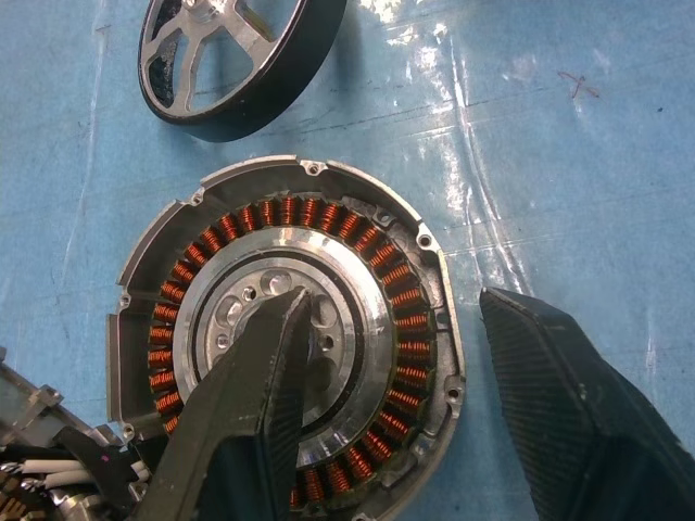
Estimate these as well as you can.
- the spot at pixel 394,127 z-depth: 5.6in
- viewer distance to the spot at pixel 262,172: 4.9in
- the motor housing seen at 341,375 depth from viewpoint: 4.3in
- the spot at pixel 358,357 depth estimate: 4.3in
- closest to lens, the spot at pixel 556,127 or the spot at pixel 238,346: the spot at pixel 238,346
